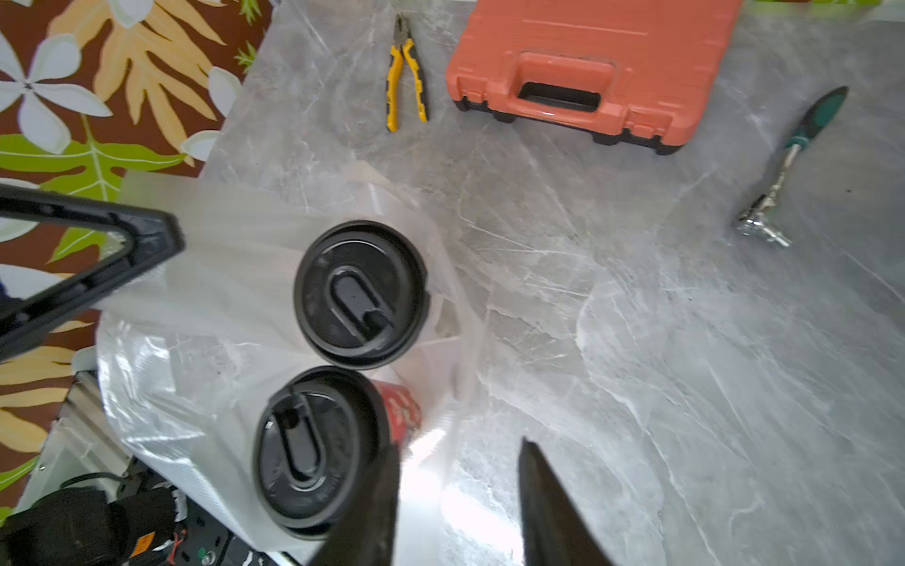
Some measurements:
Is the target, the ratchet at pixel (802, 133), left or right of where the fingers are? Right.
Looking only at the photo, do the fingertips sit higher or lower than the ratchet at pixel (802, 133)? Lower.
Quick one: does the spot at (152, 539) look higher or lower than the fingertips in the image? Lower.
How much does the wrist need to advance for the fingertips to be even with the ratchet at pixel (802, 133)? 25.4 centimeters.
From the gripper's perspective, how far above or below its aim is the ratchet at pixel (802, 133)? Up 7.2 centimeters.
